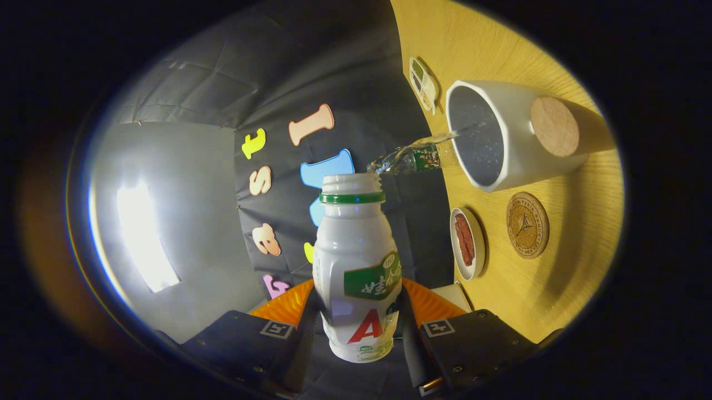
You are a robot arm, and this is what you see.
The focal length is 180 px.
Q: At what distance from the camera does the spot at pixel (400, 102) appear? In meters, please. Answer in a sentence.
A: Seen from the camera, the spot at pixel (400, 102) lies at a depth of 0.682 meters.
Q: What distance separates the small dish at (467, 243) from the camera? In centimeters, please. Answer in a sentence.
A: The z-distance from the camera to the small dish at (467, 243) is 32.0 centimeters.
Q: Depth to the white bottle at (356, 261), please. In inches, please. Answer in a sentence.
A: Looking through the camera, the white bottle at (356, 261) is about 3.6 inches away.
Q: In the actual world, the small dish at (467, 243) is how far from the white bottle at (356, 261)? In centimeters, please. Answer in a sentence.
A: The direct distance between the small dish at (467, 243) and the white bottle at (356, 261) works out to 32.1 centimeters.
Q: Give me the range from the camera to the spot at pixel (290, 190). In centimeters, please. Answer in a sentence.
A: The distance between the lens and the spot at pixel (290, 190) is 93.5 centimeters.
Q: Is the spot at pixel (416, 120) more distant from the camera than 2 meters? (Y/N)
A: N.
